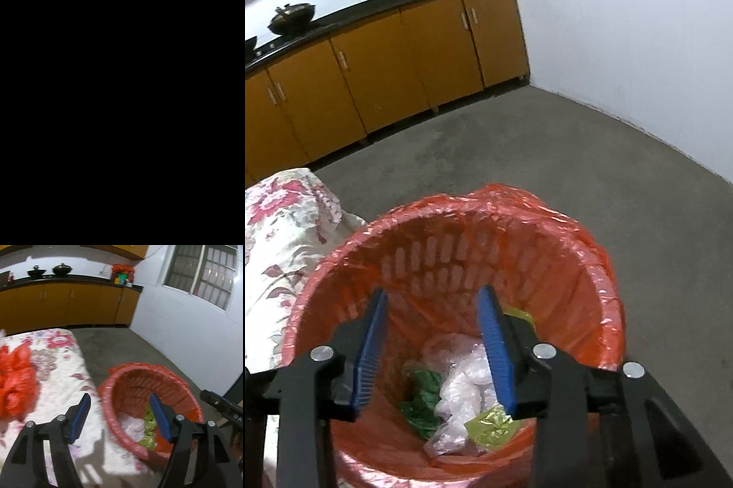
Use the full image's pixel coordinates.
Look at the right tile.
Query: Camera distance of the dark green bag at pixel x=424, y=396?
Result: 365 mm
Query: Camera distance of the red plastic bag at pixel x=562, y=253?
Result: 267 mm
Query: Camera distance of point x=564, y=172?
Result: 1172 mm
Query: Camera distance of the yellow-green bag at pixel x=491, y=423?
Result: 313 mm
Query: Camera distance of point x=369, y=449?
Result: 185 mm
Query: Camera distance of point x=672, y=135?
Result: 1138 mm
